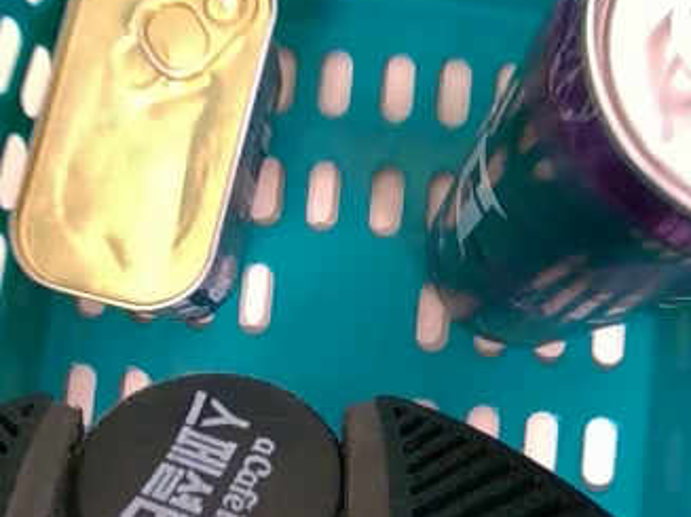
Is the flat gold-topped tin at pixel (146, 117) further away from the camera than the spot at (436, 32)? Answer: no
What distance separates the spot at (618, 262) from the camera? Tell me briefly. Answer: It's 5.3 in away.
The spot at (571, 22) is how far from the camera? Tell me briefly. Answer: The camera is 4.6 in from the spot at (571, 22).
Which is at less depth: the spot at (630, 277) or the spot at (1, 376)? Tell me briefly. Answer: The spot at (630, 277).
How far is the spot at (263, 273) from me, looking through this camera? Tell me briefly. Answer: It's 10.4 in away.
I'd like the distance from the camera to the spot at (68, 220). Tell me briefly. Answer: Somewhere near 8.5 in.
